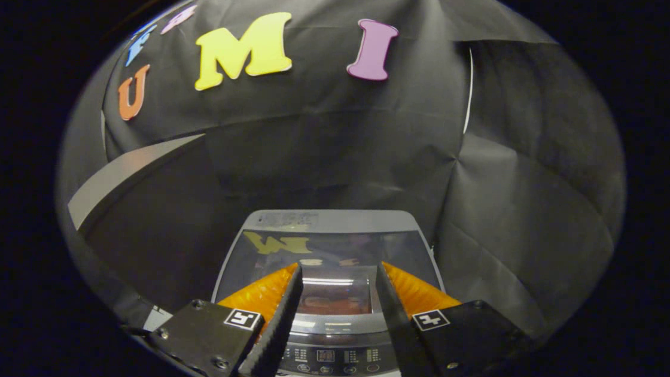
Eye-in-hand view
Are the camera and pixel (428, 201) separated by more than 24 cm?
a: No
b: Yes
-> b: Yes
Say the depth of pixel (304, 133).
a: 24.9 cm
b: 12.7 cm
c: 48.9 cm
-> c: 48.9 cm
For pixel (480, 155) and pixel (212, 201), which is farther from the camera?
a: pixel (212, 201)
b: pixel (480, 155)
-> a: pixel (212, 201)
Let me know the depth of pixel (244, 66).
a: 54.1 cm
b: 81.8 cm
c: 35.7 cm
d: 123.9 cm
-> c: 35.7 cm
